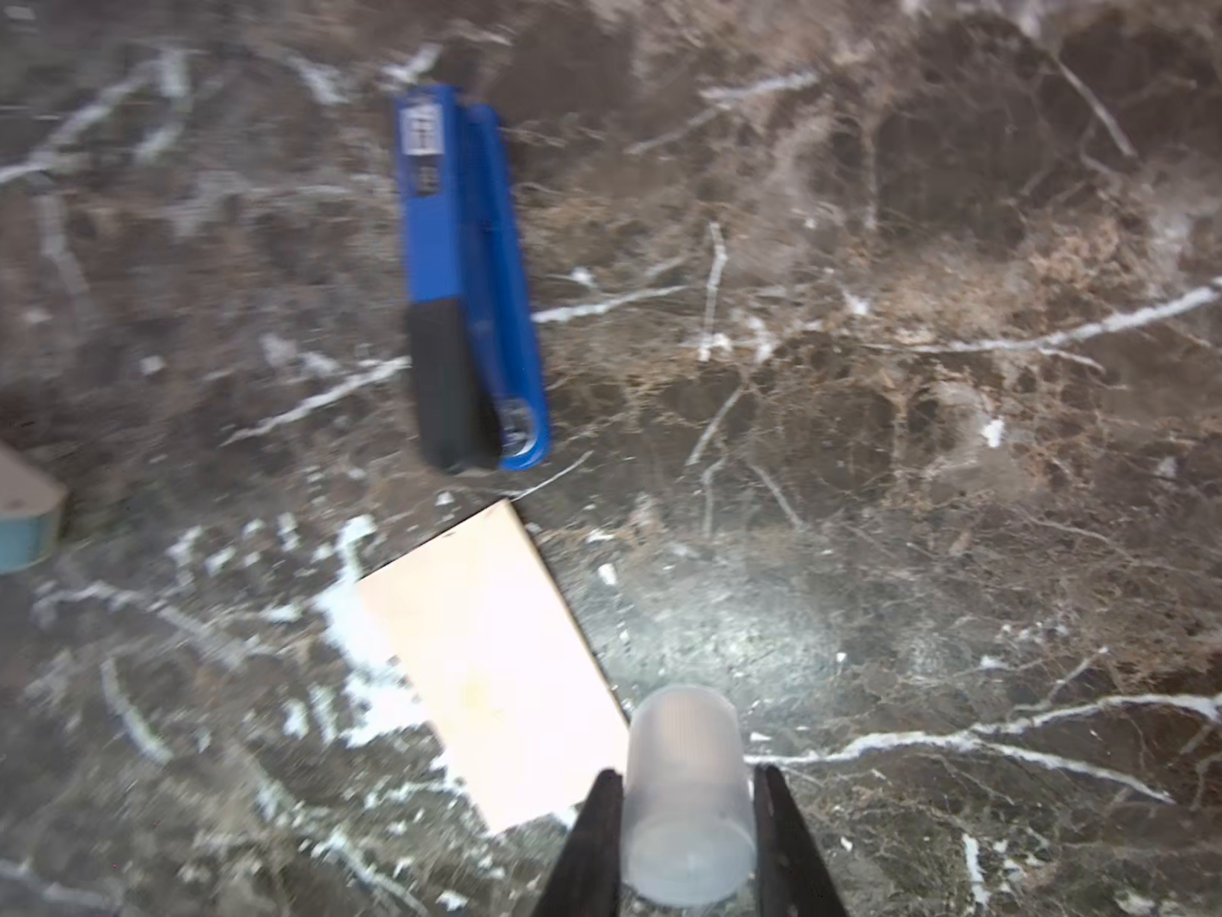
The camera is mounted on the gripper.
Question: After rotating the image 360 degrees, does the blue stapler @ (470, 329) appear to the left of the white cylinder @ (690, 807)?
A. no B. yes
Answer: B. yes

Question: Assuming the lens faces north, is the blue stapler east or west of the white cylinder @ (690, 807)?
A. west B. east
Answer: A. west

